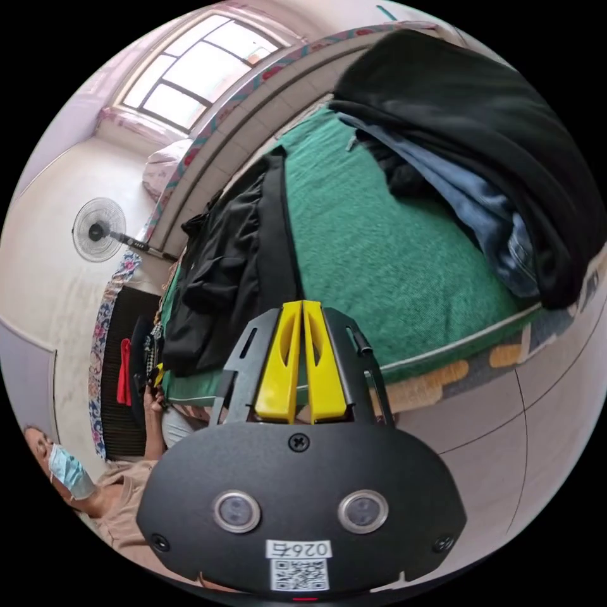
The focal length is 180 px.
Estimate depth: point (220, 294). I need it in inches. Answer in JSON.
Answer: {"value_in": 15}
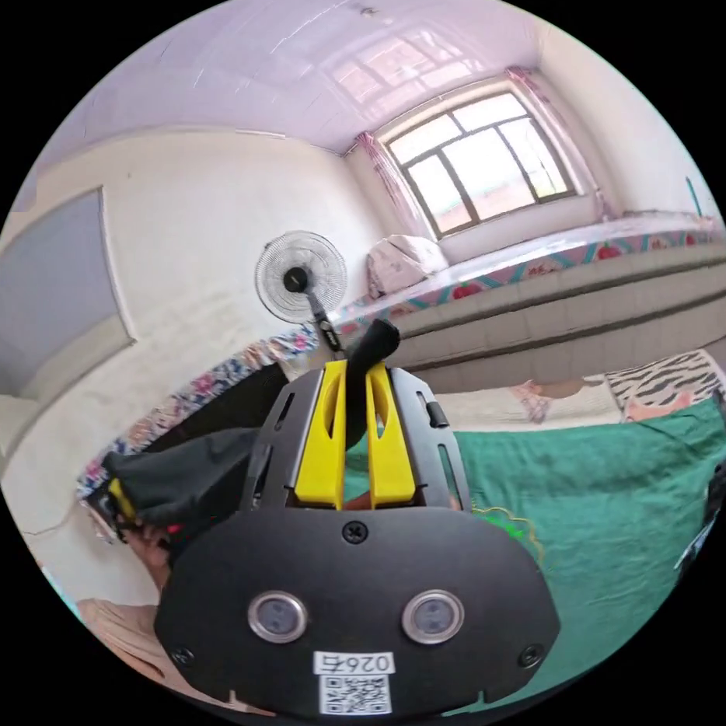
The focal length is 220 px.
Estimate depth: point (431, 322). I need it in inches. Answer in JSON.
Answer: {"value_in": 59}
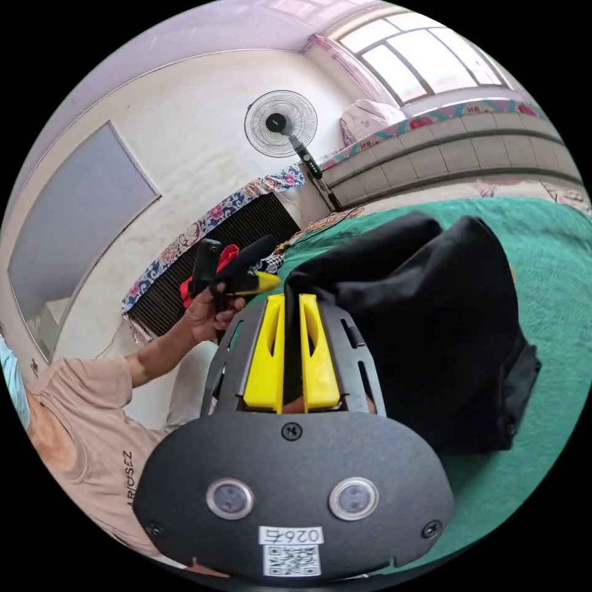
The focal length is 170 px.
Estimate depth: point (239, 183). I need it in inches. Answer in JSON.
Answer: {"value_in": 56}
